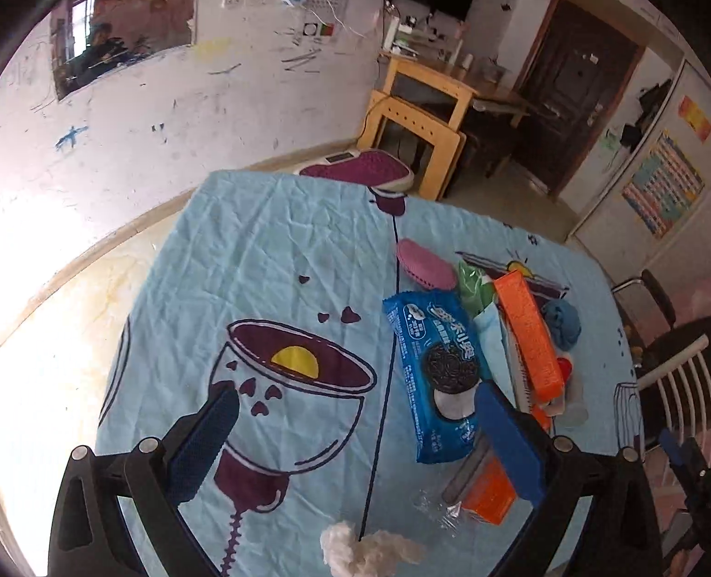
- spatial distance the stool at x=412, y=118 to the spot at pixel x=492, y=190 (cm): 90.3
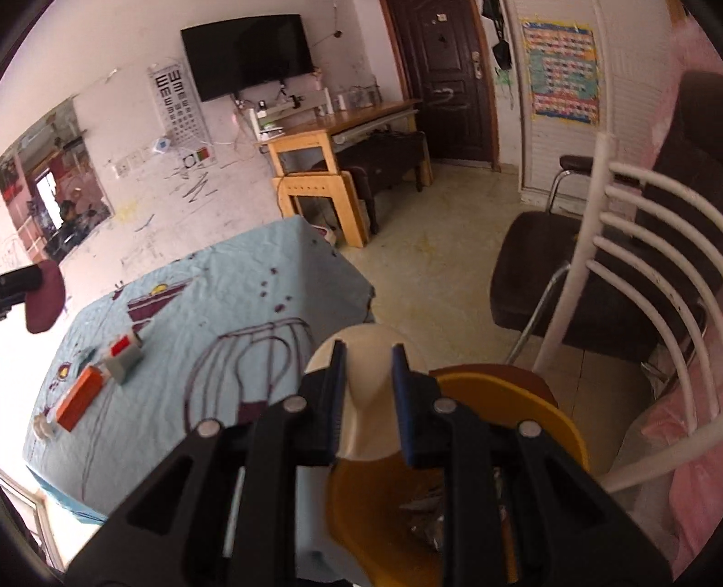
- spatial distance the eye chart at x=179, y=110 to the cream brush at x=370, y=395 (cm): 179.5
